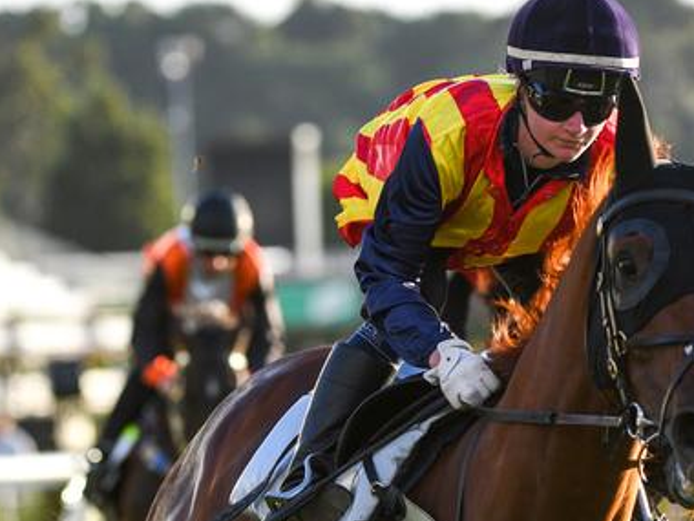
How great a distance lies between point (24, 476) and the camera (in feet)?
76.4

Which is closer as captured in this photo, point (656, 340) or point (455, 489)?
point (656, 340)

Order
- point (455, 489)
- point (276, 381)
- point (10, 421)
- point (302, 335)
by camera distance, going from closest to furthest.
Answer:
point (455, 489) → point (276, 381) → point (10, 421) → point (302, 335)

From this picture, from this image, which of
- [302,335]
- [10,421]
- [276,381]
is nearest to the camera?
[276,381]

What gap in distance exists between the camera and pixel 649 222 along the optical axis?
7.56 m

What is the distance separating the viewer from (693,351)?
23.8ft

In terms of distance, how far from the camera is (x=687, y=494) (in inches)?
284

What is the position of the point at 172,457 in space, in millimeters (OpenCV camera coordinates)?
(-662, 748, 17325)

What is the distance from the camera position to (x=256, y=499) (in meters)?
9.88

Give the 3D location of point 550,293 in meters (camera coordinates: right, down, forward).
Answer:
(0.39, 0.06, 8.79)

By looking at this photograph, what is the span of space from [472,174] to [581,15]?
0.57 m

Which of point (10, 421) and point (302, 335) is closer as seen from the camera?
point (10, 421)

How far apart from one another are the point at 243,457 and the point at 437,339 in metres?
2.11

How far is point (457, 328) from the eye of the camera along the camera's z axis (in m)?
10.9

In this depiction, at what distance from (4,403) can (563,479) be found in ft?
102

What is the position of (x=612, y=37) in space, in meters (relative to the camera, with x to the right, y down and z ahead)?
(0.50, -0.42, 8.52)

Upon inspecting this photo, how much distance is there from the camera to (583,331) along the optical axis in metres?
8.08

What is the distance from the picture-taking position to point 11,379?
4752cm

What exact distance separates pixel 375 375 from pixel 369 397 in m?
0.32

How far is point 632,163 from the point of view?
25.6ft

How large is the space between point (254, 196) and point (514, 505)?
6916 centimetres

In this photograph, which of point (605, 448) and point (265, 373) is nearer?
point (605, 448)

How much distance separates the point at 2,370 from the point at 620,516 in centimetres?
3856
